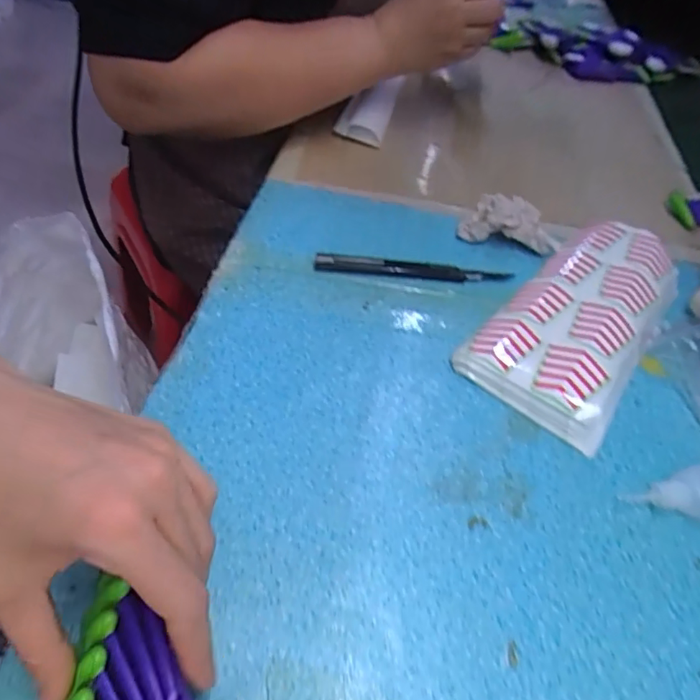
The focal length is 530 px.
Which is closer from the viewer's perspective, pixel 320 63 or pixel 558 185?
pixel 320 63

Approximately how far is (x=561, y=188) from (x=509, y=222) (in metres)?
0.254

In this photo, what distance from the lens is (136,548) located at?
18.6 centimetres

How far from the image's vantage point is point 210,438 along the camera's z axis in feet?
1.049

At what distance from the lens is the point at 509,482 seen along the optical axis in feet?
1.056

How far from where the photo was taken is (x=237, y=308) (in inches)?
15.34

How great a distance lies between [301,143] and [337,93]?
0.201 ft

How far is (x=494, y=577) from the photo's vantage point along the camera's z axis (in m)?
0.284

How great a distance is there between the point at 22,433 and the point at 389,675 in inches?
7.55

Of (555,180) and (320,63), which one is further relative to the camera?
(555,180)

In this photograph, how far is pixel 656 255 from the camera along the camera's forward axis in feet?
1.458

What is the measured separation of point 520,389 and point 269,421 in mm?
165

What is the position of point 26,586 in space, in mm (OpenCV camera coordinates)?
(-114, 83, 187)

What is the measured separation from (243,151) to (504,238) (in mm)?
273

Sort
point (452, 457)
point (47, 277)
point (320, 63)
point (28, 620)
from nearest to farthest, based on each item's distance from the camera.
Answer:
point (28, 620) < point (452, 457) < point (320, 63) < point (47, 277)

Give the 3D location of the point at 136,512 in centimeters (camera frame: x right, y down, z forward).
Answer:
(-7.5, 5.7, 18.7)

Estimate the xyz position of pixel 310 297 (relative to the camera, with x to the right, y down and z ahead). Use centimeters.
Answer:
(-3.0, -4.0, 40.9)

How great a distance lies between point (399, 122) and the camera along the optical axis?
24.79 inches

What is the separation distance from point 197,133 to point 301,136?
11.1cm

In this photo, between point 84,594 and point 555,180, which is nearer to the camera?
point 84,594

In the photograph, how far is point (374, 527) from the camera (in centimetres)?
29.5

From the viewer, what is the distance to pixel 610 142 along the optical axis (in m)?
0.646

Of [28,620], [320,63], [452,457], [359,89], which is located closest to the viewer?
[28,620]
